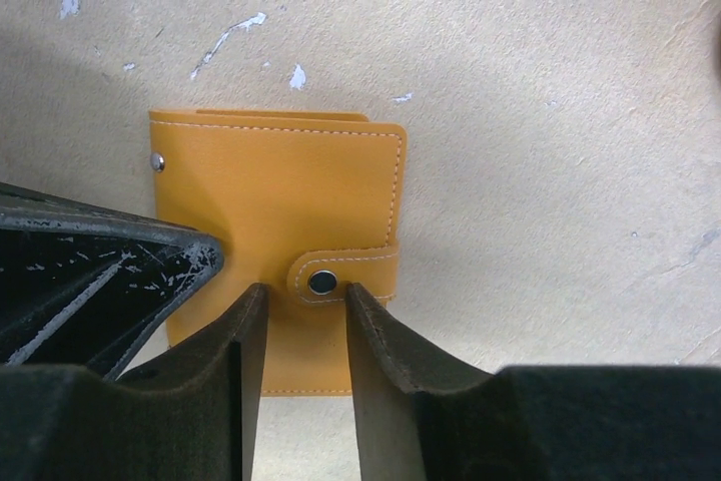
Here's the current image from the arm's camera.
Query: If I'm looking through this camera, how far away is the wallet at column 280, row 180?
1. 14 centimeters 2. 22 centimeters 3. 5 centimeters 4. 9 centimeters
Result: 1. 14 centimeters
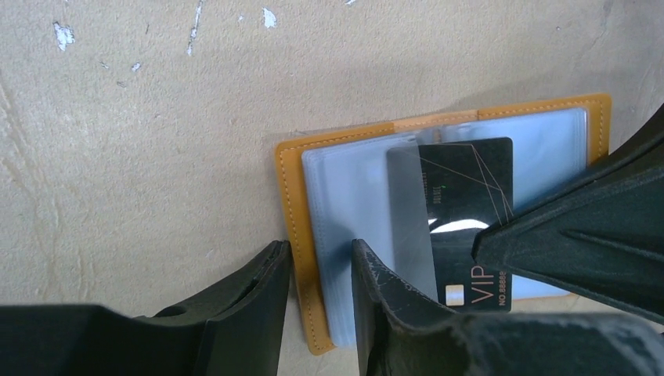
Query: If I'm looking through this camera, how far away is the black credit card at column 467, row 168?
1. 15 centimeters 2. 23 centimeters
Result: 1. 15 centimeters
